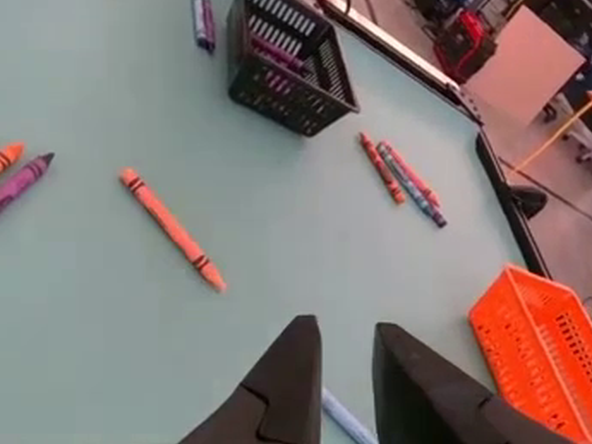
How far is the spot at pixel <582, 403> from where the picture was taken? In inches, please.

18 in.

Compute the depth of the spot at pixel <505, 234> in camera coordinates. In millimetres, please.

647 mm.

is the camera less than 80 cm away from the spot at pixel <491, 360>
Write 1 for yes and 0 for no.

1

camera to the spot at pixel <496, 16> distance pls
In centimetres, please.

417 cm.

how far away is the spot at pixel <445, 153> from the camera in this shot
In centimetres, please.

69 cm.

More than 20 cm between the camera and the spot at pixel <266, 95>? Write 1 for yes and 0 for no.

1

